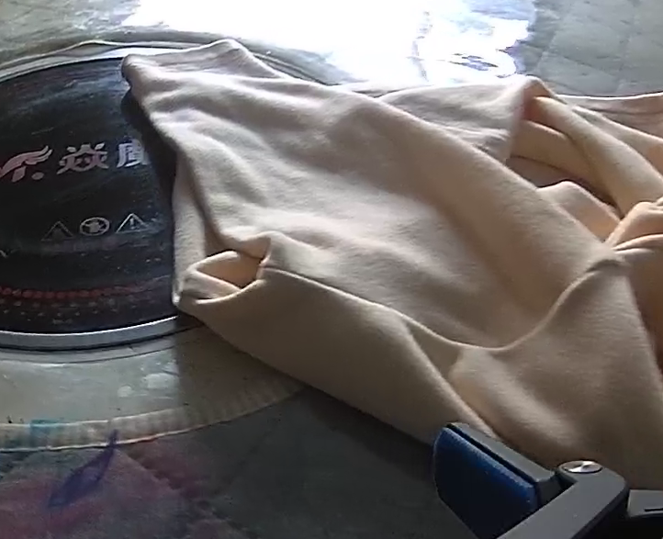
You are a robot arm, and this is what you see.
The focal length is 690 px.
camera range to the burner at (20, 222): 26.5 cm
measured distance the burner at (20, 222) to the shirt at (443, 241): 17.1 cm
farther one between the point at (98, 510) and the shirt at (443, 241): the shirt at (443, 241)
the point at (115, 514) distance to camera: 17.0 cm
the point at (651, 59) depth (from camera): 46.7 cm
